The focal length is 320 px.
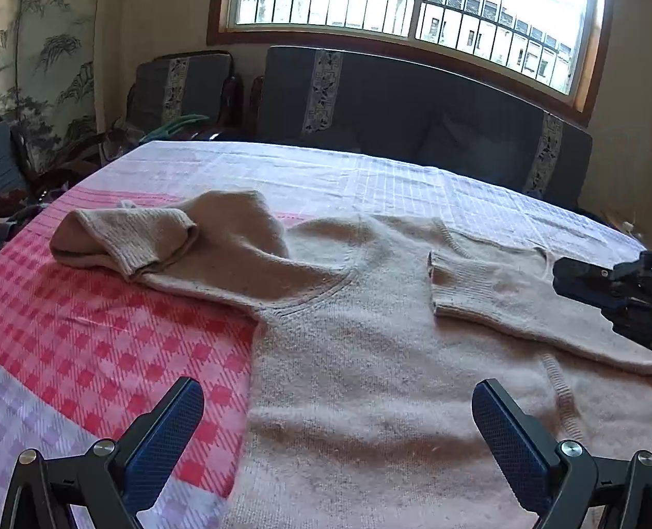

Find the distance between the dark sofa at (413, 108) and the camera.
46.8 inches
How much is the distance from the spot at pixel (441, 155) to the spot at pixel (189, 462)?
52.7 inches
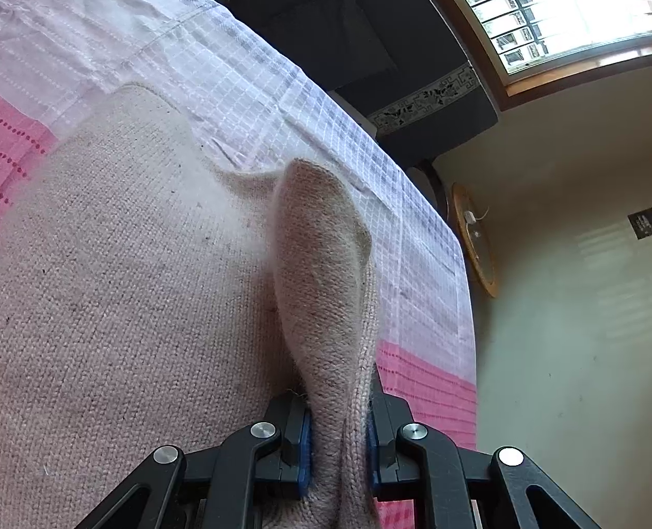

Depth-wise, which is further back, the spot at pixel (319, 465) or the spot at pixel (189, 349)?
The spot at pixel (189, 349)
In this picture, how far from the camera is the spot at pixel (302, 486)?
2.6 inches
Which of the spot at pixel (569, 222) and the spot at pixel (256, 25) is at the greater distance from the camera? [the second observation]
The spot at pixel (569, 222)
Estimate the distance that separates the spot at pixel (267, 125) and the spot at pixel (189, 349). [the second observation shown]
9.6 inches
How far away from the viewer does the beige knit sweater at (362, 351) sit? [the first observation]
8.5 inches
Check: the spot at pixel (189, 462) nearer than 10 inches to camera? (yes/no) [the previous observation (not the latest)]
Yes
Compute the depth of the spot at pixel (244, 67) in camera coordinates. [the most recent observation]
12.0 inches
